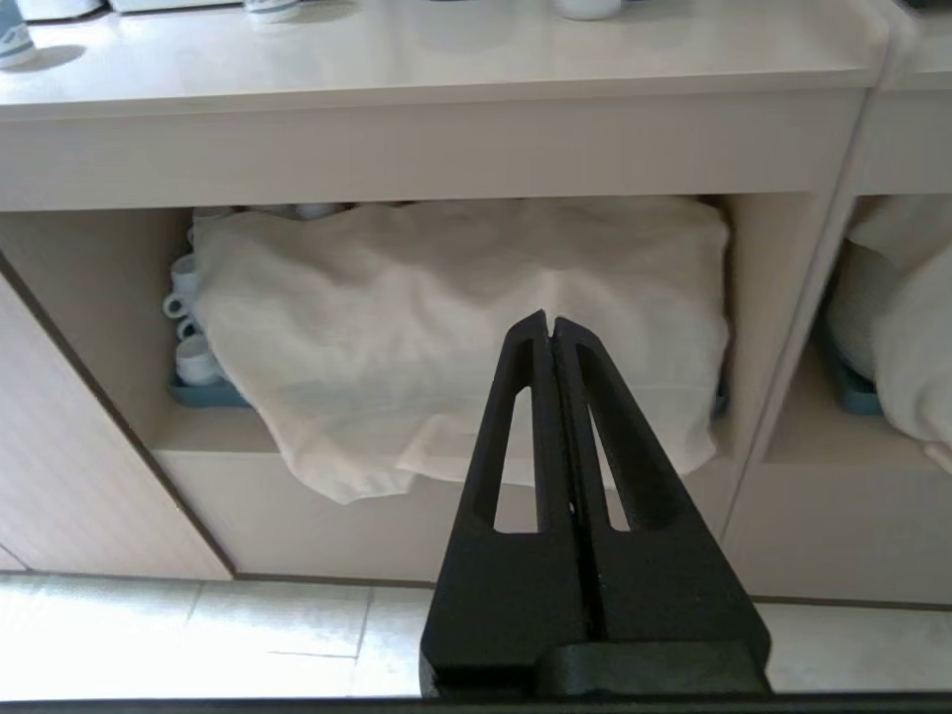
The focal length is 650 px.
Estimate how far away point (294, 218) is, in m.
0.921
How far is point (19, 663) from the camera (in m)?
1.123
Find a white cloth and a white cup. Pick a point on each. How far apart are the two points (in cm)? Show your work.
White cloth: at (359, 308), depth ≈ 83.6 cm
White cup: at (200, 373), depth ≈ 92.9 cm
Gap in the image plane ≈ 26.5 cm
Depth gap = 92.9 - 83.6 = 9.3 cm
Distance = sqrt(gap in the image plane^2 + depth gap^2) = sqrt(26.5^2 + 9.3^2) = 28.1 cm
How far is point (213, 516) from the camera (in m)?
1.020
